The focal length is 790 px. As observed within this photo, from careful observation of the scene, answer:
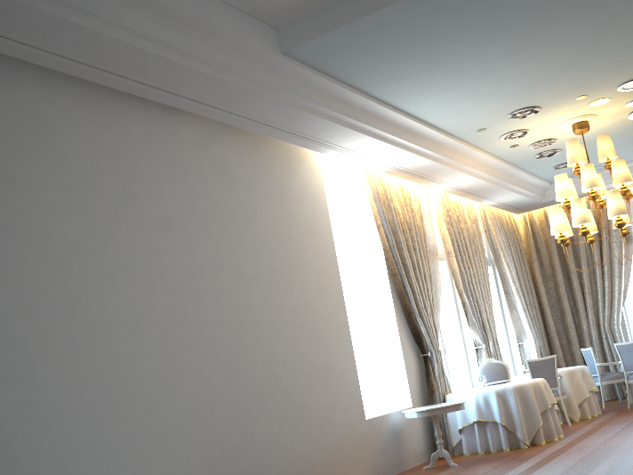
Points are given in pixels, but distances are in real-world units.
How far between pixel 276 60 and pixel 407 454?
5561 mm

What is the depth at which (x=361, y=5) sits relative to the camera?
6.94 metres

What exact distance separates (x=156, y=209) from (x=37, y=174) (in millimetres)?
1316

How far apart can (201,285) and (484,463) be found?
4.35m

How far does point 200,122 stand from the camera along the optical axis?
8.15 meters

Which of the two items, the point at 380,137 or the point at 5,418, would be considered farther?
the point at 380,137

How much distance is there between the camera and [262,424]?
7777mm

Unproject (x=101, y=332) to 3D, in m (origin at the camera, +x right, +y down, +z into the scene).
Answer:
(-1.72, 0.76, 6.29)

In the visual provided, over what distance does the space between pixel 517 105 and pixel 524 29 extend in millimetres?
2415

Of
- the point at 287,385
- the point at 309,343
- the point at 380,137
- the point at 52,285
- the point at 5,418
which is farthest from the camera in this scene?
the point at 380,137

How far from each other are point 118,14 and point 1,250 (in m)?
1.92

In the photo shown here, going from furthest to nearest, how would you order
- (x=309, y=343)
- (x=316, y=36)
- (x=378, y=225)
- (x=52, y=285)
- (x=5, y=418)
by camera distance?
(x=378, y=225) → (x=309, y=343) → (x=316, y=36) → (x=52, y=285) → (x=5, y=418)

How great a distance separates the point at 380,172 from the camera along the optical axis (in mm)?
11409

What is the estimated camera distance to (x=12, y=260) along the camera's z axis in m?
5.74

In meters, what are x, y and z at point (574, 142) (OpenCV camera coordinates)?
(3.59, -1.31, 11.04)

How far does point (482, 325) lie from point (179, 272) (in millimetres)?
7363

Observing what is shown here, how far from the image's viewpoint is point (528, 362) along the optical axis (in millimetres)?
12201

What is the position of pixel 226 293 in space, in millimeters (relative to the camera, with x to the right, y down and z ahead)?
(-896, 562, 7804)

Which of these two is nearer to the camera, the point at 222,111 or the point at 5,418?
the point at 5,418

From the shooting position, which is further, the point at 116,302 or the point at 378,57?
the point at 378,57

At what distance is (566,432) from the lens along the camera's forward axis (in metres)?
11.2

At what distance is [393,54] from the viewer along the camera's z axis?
309 inches

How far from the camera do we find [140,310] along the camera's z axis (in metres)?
6.72
